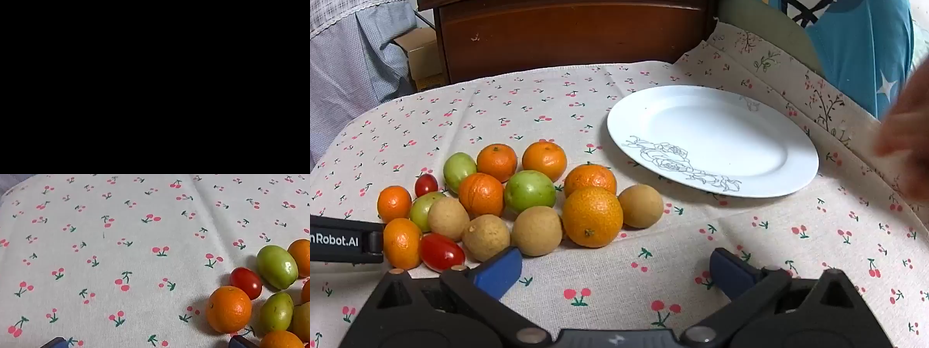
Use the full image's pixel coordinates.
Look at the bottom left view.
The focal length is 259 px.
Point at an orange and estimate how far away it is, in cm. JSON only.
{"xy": [229, 309], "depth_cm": 14.5}
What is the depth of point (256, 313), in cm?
16.4
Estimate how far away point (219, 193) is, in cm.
26.0
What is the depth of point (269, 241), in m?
0.212
